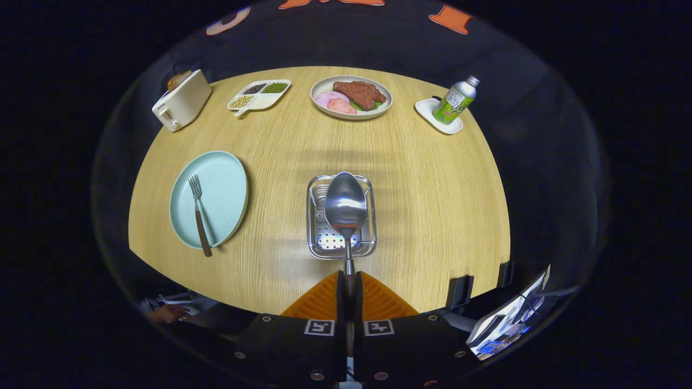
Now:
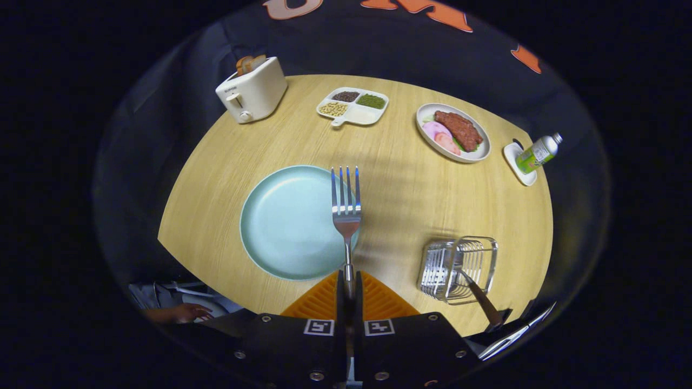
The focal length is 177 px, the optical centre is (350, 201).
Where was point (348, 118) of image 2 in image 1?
[250, 107]
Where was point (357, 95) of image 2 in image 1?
[264, 86]
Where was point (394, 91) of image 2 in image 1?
[303, 75]
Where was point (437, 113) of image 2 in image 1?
[335, 84]
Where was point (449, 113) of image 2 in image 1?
[351, 82]
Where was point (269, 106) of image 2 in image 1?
[193, 112]
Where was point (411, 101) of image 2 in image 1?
[315, 80]
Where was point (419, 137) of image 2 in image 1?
[313, 107]
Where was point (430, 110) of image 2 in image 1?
[330, 83]
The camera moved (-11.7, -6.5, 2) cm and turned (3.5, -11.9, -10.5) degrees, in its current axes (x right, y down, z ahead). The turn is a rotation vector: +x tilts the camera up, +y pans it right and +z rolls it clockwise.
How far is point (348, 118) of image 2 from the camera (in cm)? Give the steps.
Same point in image 1: (250, 107)
Lens distortion: too large to triangulate
Estimated depth ≈ 36.4 cm
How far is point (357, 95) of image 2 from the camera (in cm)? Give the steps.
Same point in image 1: (264, 86)
Lens distortion: too large to triangulate
Estimated depth ≈ 40.2 cm
